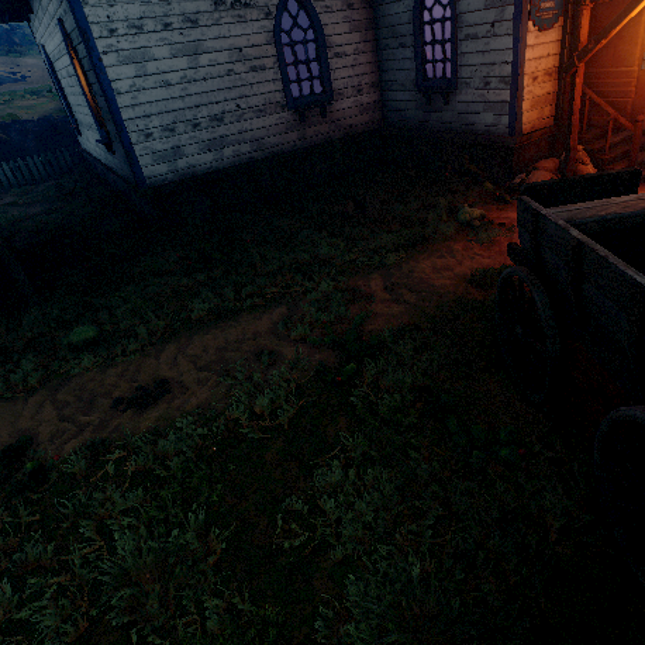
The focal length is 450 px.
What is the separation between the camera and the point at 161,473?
3.87 metres

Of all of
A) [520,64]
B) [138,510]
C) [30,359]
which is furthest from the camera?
[520,64]

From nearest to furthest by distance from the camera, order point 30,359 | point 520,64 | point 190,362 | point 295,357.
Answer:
point 295,357
point 190,362
point 30,359
point 520,64

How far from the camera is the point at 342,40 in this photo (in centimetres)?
981

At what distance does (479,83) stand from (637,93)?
268 centimetres

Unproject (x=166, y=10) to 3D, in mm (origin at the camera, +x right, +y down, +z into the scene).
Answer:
(-2726, -5529, 8047)

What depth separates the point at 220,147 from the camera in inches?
370

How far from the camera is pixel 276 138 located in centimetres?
993

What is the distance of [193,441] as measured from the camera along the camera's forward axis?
4.15 m

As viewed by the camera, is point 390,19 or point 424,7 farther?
point 390,19

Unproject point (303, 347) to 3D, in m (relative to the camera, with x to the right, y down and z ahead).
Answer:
(-0.20, 0.28, 5.18)

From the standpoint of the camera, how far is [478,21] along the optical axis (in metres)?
7.78

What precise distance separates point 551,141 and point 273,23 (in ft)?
20.1

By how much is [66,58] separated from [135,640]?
11.9 metres

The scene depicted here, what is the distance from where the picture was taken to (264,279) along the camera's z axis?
6655 millimetres

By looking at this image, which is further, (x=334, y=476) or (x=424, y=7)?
(x=424, y=7)

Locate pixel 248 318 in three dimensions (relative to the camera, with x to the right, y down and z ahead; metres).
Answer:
(-0.94, -0.05, 5.94)

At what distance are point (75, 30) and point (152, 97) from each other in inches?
63.1

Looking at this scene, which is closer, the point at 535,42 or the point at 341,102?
the point at 535,42

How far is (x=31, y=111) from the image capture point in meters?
20.6

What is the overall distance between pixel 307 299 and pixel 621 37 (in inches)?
272

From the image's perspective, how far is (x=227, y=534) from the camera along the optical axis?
3.19 m

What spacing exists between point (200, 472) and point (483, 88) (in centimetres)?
827
